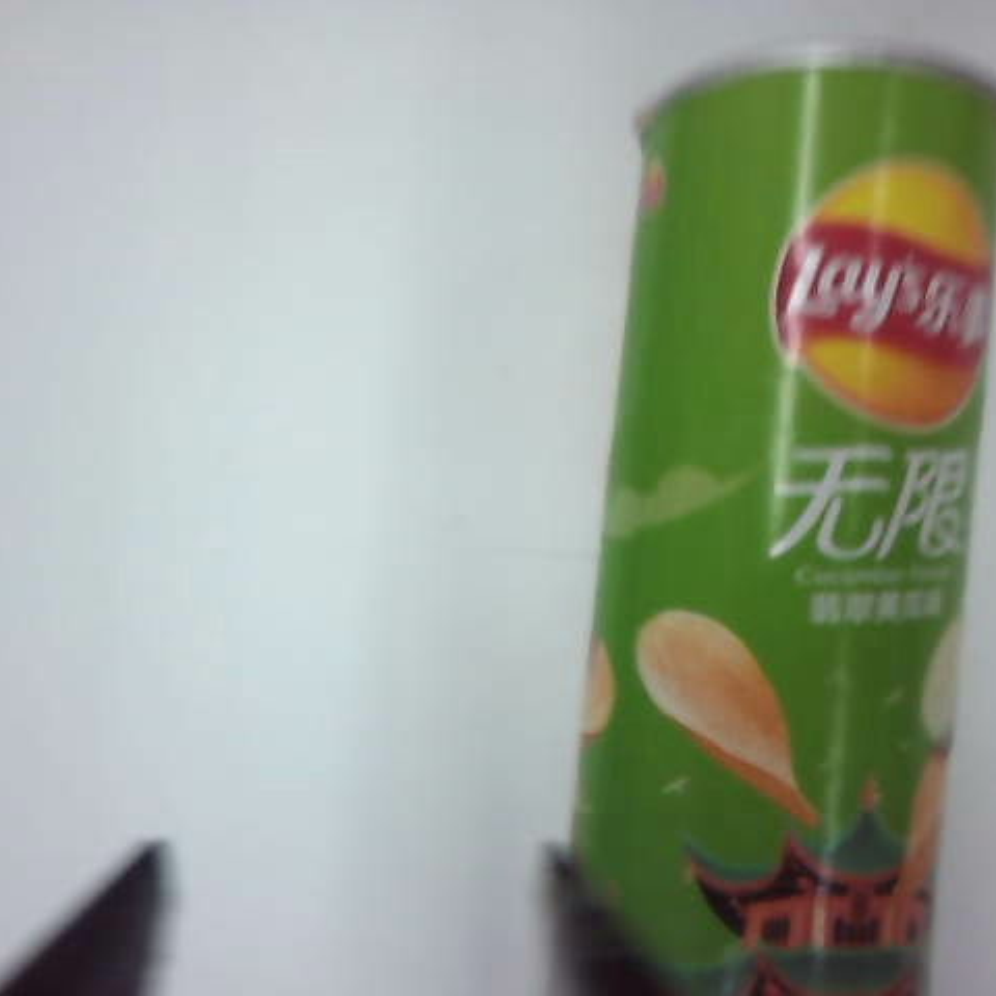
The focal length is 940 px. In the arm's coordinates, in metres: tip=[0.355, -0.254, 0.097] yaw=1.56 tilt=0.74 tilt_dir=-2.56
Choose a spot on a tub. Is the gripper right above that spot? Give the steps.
Tub: pixel (810, 521)
Going straight down, the gripper lands at: (577, 763)
Error right in the picture ≈ 0.038 m
Error up in the picture ≈ 0.039 m
Picture right, in the arm's axes = (cos(yaw), sin(yaw)) = (cos(1.56), sin(1.56)) = (0.011, 1.000)
Picture up, in the arm's axes = (-sin(yaw), cos(yaw)) = (-1.000, 0.011)
Move = error right × picture right + error up × picture up = 0.038 × (0.011, 1.000) + 0.039 × (-1.000, 0.011) = (-0.039, 0.038) m
Goal = tip + move = (0.355, -0.254) + (-0.039, 0.038) = (0.316, -0.216) m
Distance to move = √((-0.039)² + 0.038²) = 0.054 m
Lined up (within 0.02 m)? 0.054 ≥ 0.02, so no
